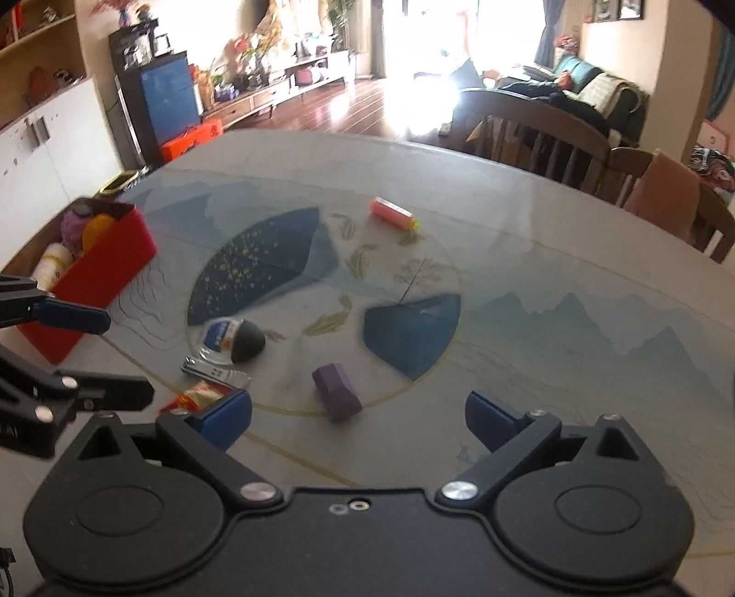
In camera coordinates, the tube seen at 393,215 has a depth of 33.3 centimeters.
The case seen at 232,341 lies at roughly 23.4 centimeters from the camera.
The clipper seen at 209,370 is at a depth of 22.8 centimeters.
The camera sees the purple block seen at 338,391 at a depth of 20.8 centimeters.
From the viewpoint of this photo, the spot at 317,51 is 299.2 centimeters away.
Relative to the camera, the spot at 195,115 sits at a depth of 186.4 centimeters.
